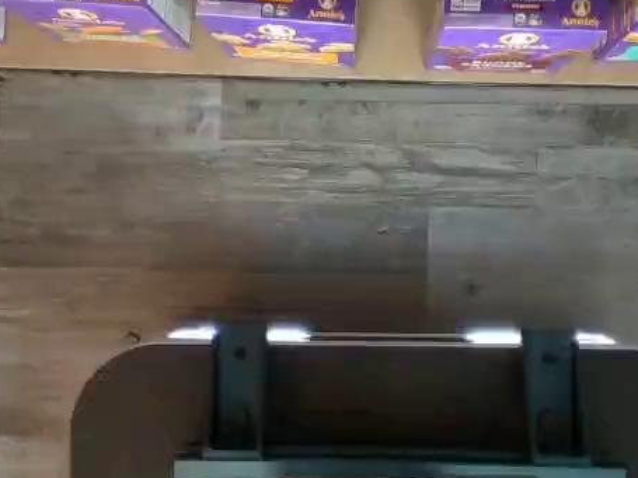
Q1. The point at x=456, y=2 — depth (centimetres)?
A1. Roughly 71.8 cm

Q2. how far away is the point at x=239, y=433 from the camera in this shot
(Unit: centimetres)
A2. Roughly 63.7 cm

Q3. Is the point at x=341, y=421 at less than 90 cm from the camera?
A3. Yep

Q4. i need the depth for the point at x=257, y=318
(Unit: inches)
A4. Roughly 39.8 in

